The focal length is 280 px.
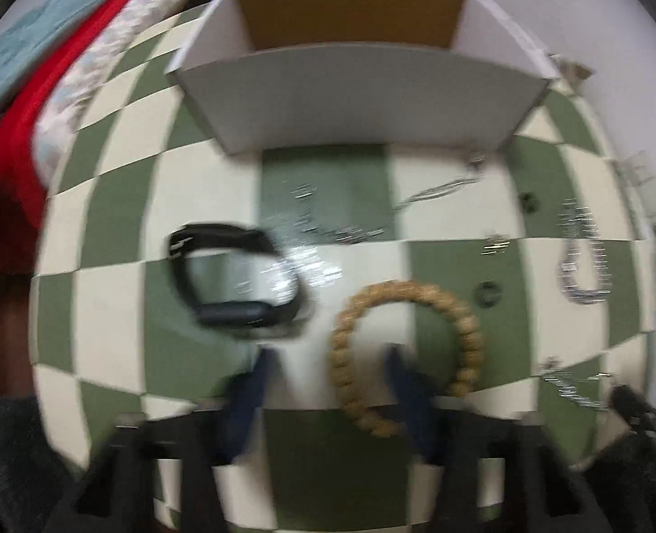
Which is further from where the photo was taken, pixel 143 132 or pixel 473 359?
pixel 143 132

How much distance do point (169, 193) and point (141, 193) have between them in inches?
1.02

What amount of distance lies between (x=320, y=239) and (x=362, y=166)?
0.157 feet

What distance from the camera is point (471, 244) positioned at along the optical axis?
0.133m

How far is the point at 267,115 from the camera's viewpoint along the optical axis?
0.123m

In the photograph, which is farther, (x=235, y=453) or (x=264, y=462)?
(x=264, y=462)

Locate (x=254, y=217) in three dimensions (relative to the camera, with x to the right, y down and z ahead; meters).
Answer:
(-0.039, -0.026, 0.142)

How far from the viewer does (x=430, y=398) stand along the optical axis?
0.273 feet

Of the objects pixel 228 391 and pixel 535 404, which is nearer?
pixel 228 391

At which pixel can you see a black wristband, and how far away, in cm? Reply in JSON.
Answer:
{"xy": [234, 278], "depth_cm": 13.5}

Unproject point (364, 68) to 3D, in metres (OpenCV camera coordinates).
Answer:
(0.015, -0.083, 0.094)

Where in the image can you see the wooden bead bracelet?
(465, 328)

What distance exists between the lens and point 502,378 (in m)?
0.116

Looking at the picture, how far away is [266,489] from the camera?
110 mm

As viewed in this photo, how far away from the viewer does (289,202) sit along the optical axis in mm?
142

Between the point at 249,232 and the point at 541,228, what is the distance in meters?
0.166

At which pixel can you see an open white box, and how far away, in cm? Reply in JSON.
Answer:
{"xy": [357, 92], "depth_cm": 10.9}

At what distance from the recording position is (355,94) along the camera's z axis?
0.362 ft

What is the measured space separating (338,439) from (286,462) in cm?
3.0

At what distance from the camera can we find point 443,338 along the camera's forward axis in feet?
0.404
